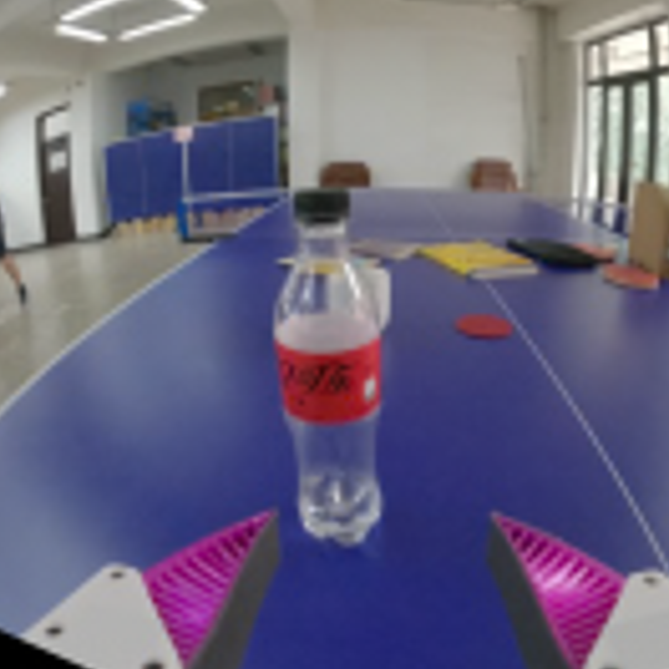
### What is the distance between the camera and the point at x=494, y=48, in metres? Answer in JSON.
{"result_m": 5.474}

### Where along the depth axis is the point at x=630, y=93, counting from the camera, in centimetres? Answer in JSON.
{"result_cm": 379.8}

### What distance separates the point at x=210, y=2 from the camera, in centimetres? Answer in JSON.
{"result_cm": 510.3}

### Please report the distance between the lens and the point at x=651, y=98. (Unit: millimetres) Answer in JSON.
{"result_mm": 3342}

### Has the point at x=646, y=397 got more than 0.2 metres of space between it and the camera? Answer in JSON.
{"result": true}

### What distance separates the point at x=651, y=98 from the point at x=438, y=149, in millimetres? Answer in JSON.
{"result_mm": 3422}

